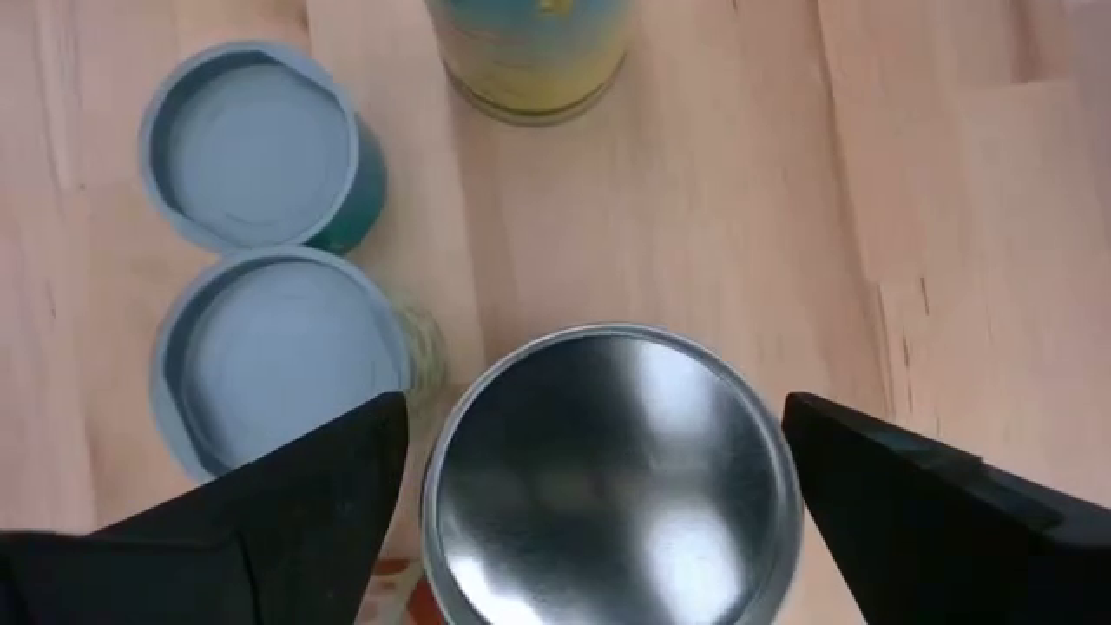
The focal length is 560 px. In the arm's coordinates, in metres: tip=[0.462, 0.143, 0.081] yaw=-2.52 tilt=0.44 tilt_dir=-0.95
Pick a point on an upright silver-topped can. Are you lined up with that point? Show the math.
Upright silver-topped can: pixel (611, 478)
Where the gripper would land: (602, 412)
Error right in the picture ≈ 0.002 m
Error up in the picture ≈ -0.011 m
Picture right, in the arm's axes = (cos(yaw), sin(yaw)) = (cos(-2.52), sin(-2.52)) = (-0.813, -0.582)
Picture up, in the arm's axes = (-sin(yaw), cos(yaw)) = (0.582, -0.813)
Move = error right × picture right + error up × picture up = 0.002 × (-0.813, -0.582) + (-0.011) × (0.582, -0.813) = (-0.008, 0.008) m
Target = tip + move = (0.462, 0.143) + (-0.008, 0.008) = (0.454, 0.151) m
Length of the move = √((-0.008)² + 0.008²) = 0.011 m
Lined up (within 0.02 m)? 0.011 < 0.02, so yes
